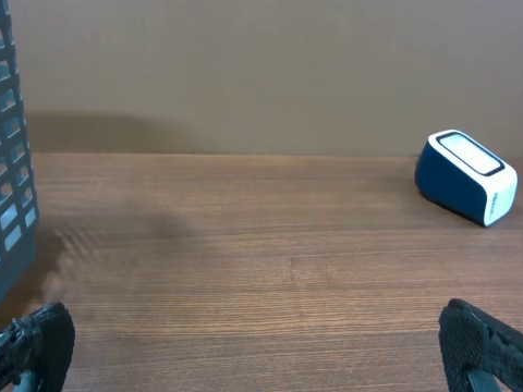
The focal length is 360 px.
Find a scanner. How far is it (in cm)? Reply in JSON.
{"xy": [466, 178], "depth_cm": 44.7}
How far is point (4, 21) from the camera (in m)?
0.27
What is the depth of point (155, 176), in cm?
53.9
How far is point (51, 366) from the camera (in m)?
0.08
